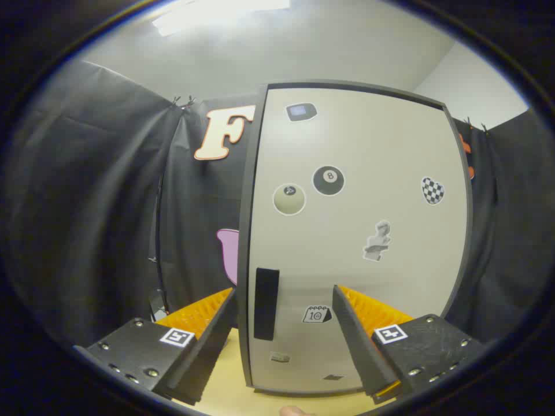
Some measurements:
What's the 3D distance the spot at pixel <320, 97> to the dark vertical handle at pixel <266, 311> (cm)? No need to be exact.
Around 40 centimetres
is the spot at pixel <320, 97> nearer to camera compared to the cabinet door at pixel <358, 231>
No
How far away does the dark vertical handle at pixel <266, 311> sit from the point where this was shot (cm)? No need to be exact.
Around 23 centimetres
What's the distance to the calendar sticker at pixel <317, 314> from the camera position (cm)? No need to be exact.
Around 22 centimetres
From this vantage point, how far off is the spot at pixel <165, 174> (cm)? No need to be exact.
Around 82 centimetres
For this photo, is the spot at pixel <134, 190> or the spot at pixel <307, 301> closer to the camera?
The spot at pixel <307, 301>
